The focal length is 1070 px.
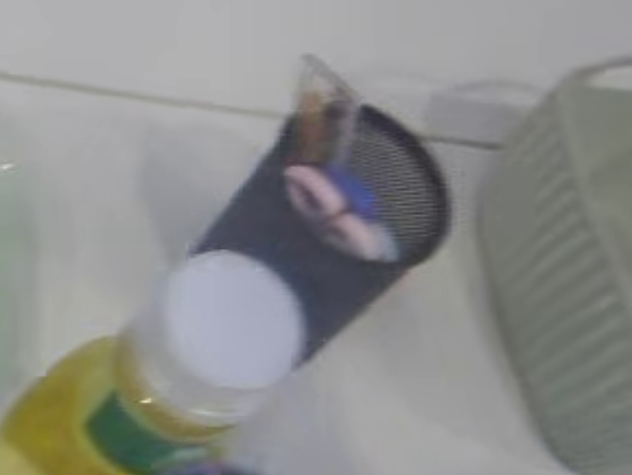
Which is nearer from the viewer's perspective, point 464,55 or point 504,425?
point 504,425

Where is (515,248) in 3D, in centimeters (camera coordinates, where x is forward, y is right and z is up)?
(57.5, 10.2, -0.6)

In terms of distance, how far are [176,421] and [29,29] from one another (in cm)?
34.0

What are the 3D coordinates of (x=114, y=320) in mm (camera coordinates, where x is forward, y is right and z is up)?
(473, -89, -37)

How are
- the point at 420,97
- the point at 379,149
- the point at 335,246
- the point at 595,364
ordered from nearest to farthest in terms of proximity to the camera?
the point at 335,246 < the point at 379,149 < the point at 595,364 < the point at 420,97

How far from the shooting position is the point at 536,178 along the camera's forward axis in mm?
564

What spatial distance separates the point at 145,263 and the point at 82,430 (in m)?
0.217

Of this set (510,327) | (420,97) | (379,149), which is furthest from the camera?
(420,97)

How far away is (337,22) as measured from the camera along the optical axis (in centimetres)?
65.7

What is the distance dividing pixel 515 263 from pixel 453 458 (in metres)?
0.111

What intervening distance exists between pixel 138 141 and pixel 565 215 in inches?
8.30

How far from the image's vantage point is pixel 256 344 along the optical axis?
25.2 centimetres

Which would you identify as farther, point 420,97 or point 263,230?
point 420,97

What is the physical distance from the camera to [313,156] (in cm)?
42.6

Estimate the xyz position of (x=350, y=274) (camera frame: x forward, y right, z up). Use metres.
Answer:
(0.428, 0.014, -0.015)

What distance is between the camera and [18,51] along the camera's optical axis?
52.8cm

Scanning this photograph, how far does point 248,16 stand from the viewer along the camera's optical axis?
62.3 cm

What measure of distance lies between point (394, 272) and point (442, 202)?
0.045 meters

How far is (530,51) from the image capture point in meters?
0.736

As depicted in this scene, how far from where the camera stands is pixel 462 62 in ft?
2.281

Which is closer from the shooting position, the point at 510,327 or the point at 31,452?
the point at 31,452

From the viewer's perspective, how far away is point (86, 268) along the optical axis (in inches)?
18.89

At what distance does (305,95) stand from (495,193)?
212mm
